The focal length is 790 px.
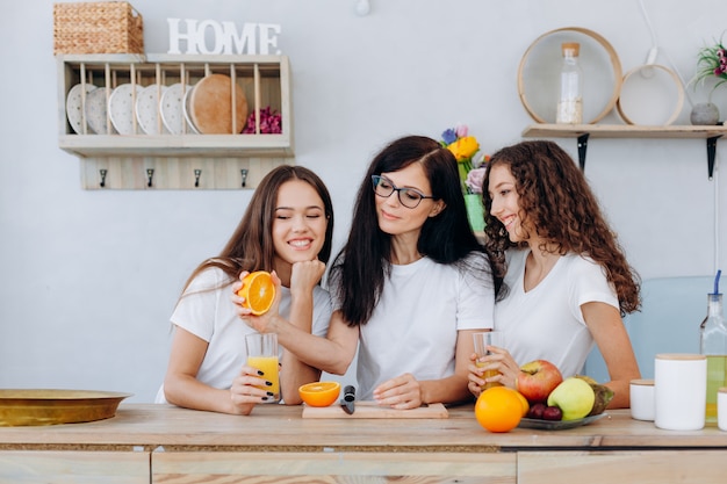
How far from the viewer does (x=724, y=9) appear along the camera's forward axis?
3.20m

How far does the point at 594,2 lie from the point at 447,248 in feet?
5.59

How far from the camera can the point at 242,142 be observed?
2.88m

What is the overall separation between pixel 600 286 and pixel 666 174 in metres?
1.63

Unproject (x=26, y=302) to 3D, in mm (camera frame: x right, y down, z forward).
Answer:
(-1346, 241, 3152)

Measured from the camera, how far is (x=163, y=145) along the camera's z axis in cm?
287

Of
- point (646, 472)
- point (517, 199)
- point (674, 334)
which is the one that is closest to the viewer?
point (646, 472)

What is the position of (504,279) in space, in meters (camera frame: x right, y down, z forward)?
(0.38, 0.10, 2.10)

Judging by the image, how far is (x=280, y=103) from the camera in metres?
3.09

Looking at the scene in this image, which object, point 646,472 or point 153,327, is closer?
point 646,472

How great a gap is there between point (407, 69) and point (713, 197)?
1349 millimetres

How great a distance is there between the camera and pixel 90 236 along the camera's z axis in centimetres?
316

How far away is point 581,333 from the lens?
1.88 m

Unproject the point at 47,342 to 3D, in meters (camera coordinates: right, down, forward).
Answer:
(-1.27, 0.40, 3.16)

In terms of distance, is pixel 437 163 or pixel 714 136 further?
pixel 714 136

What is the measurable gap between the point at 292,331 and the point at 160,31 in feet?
6.07

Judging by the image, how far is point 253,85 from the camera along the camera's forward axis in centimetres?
311

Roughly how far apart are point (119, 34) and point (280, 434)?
200cm

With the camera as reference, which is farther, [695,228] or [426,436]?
[695,228]

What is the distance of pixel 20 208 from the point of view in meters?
3.14

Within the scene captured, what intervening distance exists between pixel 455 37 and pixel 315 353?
71.8 inches

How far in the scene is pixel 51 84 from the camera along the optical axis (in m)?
3.14

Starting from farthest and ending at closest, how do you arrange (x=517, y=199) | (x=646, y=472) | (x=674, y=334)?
(x=674, y=334)
(x=517, y=199)
(x=646, y=472)
